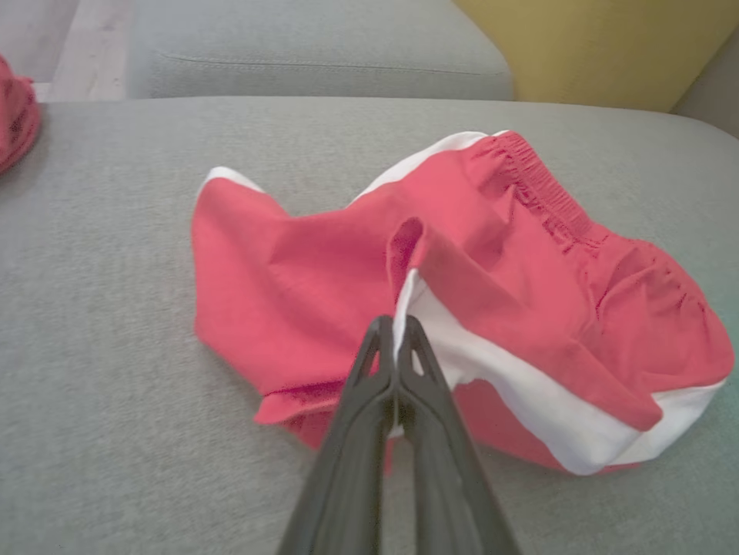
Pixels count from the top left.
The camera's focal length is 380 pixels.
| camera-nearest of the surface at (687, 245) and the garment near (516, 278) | garment near (516, 278) |
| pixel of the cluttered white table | can't see any cluttered white table |
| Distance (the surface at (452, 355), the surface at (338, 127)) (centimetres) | 26 |
